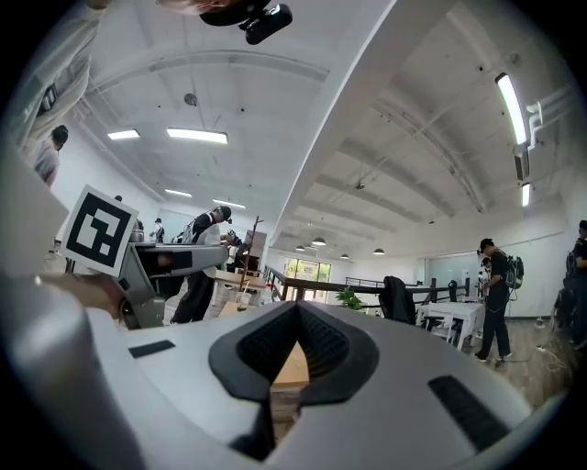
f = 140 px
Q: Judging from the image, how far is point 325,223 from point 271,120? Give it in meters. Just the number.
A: 4.887
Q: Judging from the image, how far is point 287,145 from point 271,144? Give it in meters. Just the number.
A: 0.392
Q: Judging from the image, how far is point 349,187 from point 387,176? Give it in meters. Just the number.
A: 1.122
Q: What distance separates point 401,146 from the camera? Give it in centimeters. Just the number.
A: 207.6
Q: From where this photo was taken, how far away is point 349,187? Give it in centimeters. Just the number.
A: 389.5
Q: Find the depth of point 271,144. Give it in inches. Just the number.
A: 111.8
